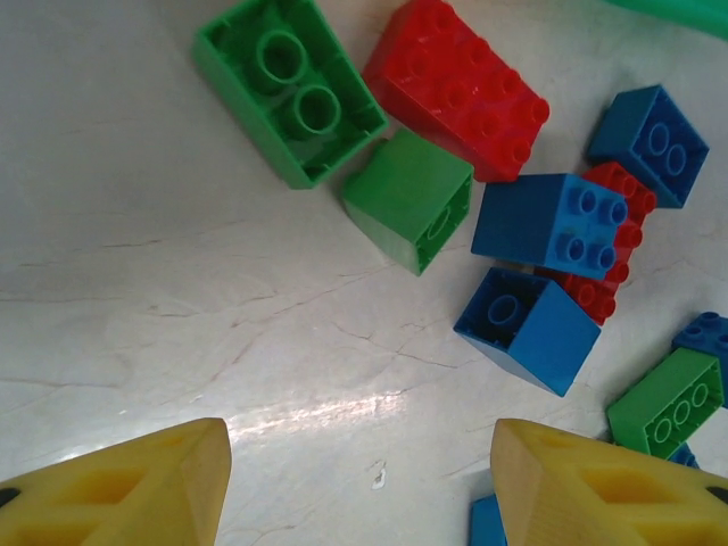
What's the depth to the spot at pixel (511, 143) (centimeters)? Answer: The depth is 15.4 centimeters.
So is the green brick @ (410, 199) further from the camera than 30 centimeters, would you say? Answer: Nope.
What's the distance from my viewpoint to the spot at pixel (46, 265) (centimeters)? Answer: 12.1 centimeters from the camera.
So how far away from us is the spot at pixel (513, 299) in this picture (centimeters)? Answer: 17.1 centimeters.
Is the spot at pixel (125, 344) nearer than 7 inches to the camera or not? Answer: Yep.
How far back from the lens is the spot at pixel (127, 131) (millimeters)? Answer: The depth is 124 millimeters.
